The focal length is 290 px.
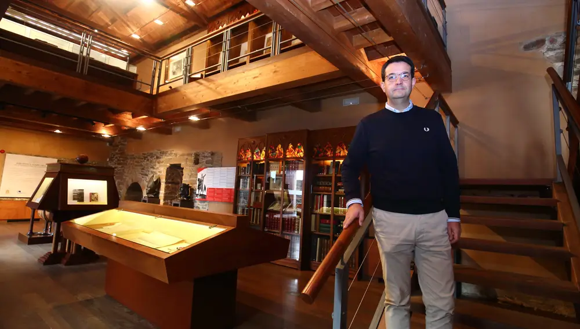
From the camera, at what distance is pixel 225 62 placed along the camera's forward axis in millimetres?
5082

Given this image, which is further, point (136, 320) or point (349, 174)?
point (136, 320)

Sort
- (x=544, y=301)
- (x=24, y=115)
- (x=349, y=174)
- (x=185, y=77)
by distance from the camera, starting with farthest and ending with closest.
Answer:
(x=24, y=115)
(x=185, y=77)
(x=544, y=301)
(x=349, y=174)

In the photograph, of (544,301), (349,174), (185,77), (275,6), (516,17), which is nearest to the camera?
(349,174)

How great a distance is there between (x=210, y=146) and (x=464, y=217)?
230 inches

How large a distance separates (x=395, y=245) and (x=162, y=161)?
810 cm

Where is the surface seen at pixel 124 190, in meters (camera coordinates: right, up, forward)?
(-5.43, -0.84, 9.41)

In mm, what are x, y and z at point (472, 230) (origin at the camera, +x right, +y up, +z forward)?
(2382, -861, 3734)

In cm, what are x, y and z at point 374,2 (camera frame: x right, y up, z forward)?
(68, 130, 230)

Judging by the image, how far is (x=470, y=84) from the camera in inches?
159

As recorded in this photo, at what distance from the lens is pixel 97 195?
4.88m

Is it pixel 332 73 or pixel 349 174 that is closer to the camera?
pixel 349 174

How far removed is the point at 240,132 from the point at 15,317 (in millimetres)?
4748

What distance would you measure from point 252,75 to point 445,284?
12.4ft

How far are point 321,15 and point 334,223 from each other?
313cm

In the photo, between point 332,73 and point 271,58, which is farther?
point 271,58

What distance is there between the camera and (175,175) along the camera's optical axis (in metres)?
8.12

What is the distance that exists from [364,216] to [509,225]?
1885mm

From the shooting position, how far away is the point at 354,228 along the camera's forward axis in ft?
4.97

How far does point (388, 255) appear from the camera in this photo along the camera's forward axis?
1422 millimetres

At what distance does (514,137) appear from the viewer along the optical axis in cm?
368

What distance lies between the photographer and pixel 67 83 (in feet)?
15.8

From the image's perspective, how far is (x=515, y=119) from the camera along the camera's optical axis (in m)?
3.69
